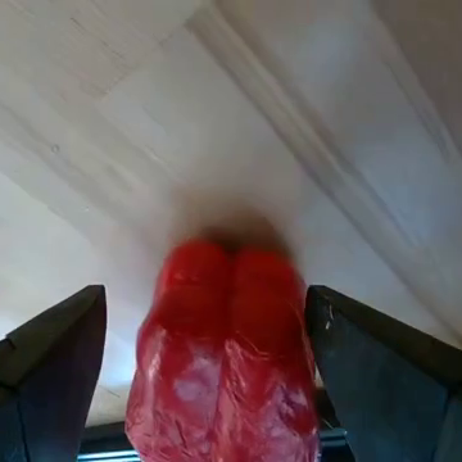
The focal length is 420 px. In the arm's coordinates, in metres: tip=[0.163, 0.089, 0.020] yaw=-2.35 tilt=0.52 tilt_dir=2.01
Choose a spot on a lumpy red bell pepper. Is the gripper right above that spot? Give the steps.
Lumpy red bell pepper: at (225, 340)
Spot straight below the gripper: (211, 307)
Offset right in the image ≈ 0.004 m
Offset up in the image ≈ -0.006 m
Image right, in the arm's axes = (cos(yaw), sin(yaw)) = (cos(-2.35), sin(-2.35)) = (-0.703, -0.711)
Image up, in the arm's axes = (-sin(yaw), cos(yaw)) = (0.711, -0.703)
Move = offset right * image right + offset up * image up = 0.004 * (-0.703, -0.711) + (-0.006) * (0.711, -0.703) = (-0.007, 0.001) m
Goal = tip + move = (0.163, 0.089) + (-0.007, 0.001) = (0.156, 0.090) m
Length of the move = sqrt((-0.007)^2 + 0.001^2) = 0.007 m
Lined up (within 0.02 m)? 0.007 < 0.02, so yes
